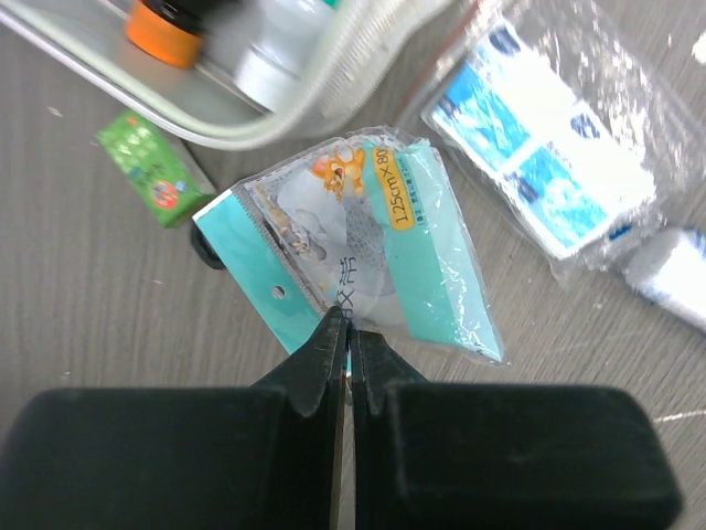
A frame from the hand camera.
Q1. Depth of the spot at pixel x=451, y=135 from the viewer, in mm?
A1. about 192 millimeters

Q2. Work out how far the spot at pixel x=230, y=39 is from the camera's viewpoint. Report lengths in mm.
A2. about 202 millimeters

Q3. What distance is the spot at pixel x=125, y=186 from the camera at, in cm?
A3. about 25.3 centimeters

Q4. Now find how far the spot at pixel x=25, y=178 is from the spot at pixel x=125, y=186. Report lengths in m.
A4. about 0.072 meters

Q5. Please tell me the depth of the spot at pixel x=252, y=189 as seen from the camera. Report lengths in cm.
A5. about 14.0 centimeters

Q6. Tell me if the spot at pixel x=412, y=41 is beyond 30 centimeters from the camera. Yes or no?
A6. no

